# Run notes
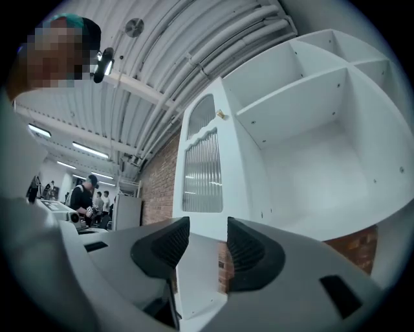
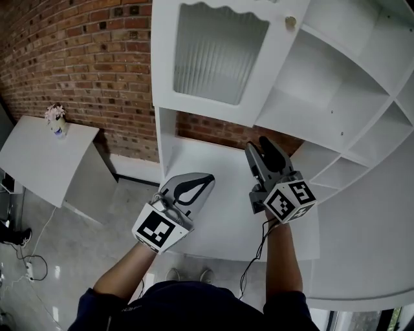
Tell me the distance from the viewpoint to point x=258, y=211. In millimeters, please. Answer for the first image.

187

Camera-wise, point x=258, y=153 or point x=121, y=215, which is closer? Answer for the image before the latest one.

point x=258, y=153

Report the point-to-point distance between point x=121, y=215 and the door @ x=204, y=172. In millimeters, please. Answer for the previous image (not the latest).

2268

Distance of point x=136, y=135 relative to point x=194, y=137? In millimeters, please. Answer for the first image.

2453

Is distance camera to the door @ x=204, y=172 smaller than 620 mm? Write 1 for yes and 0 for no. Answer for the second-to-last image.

1

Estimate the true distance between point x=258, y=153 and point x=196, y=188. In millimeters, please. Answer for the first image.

263

